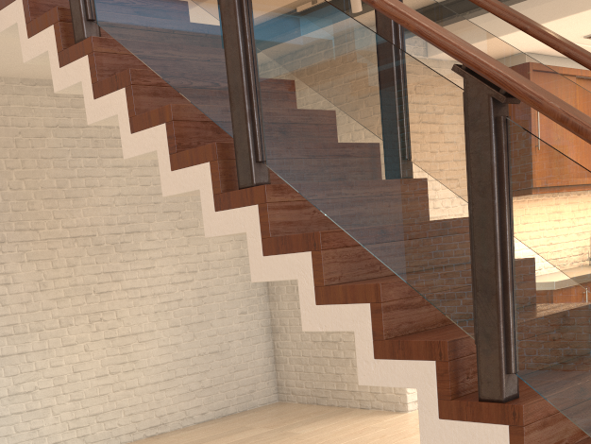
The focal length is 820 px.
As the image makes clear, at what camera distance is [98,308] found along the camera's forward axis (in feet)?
21.5

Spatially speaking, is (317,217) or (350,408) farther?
(350,408)

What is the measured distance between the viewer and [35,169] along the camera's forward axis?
249 inches

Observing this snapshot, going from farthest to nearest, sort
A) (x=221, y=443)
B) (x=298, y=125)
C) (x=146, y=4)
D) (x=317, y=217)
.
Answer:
(x=221, y=443) > (x=146, y=4) > (x=317, y=217) > (x=298, y=125)

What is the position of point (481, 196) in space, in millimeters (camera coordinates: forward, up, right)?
(2522, 66, 539)

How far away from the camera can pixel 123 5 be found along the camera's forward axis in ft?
12.3

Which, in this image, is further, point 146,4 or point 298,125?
point 146,4

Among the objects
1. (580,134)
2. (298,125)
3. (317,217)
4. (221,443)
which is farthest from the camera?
(221,443)

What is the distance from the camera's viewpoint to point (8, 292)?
19.8ft

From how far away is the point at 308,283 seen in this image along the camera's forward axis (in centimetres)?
301

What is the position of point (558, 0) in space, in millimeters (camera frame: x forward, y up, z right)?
(6490, 1487, 1832)

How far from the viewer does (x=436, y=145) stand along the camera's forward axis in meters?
2.68

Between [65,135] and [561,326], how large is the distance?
4948 millimetres

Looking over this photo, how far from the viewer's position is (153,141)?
3.60 m

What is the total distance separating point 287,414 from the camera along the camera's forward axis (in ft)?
23.6

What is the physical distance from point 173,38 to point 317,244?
3.71ft

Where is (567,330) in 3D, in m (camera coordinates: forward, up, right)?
(2.38, -0.30, 0.77)

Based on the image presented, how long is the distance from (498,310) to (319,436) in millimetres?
3967

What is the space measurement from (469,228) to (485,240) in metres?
0.08

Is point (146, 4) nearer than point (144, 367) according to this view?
Yes

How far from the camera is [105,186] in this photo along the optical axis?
6.74 metres

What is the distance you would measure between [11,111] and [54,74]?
234cm

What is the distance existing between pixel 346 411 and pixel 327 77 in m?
4.62
